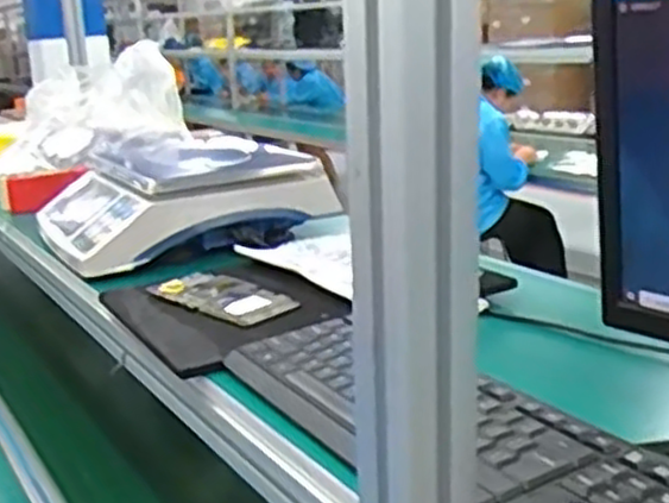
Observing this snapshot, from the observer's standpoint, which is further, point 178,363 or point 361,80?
point 178,363

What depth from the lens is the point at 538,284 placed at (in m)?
0.857

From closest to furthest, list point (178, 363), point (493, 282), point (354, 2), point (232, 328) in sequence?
point (354, 2) < point (178, 363) < point (232, 328) < point (493, 282)

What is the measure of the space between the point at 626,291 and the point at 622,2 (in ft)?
0.611

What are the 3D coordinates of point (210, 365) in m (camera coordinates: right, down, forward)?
(-0.100, 0.092, 0.677)

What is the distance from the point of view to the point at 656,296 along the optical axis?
0.568m

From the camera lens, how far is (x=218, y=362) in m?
0.680

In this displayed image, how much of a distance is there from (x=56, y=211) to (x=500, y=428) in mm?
765

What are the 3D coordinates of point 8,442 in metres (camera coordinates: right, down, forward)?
(-0.558, 0.328, 1.417)

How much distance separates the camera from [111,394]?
183.0 cm

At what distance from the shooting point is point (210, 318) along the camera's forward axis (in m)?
0.778

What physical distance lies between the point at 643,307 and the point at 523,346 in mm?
211

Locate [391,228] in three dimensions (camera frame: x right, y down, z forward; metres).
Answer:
(0.024, -0.009, 0.363)

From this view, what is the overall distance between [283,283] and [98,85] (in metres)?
0.979

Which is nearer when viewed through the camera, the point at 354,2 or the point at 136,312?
the point at 354,2

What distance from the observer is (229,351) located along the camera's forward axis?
68.6 centimetres

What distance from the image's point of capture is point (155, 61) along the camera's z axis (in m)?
1.651

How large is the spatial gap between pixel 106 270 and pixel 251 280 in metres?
0.176

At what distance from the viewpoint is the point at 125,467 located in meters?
1.331

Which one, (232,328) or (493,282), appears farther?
(493,282)

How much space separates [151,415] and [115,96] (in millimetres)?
610

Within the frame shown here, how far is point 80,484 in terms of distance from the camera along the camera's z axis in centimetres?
131.8

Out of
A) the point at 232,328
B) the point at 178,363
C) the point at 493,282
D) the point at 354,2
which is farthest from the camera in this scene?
the point at 493,282
